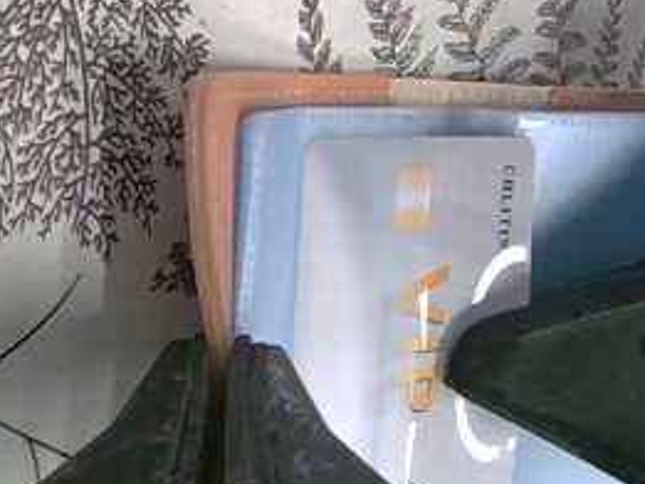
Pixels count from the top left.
more distant of the spot at pixel x=40, y=290 / the spot at pixel x=520, y=411 = spot at pixel x=520, y=411
3D dist the spot at pixel x=40, y=290 to the spot at pixel x=520, y=411 (centimeters) = 10
farther from viewpoint the spot at pixel x=433, y=104 vs the spot at pixel x=586, y=67 = spot at pixel x=586, y=67
distance from camera to the spot at pixel x=159, y=416 (centimeters) = 11
sensor-to-spot at pixel x=515, y=124 distance (centimeters) = 19
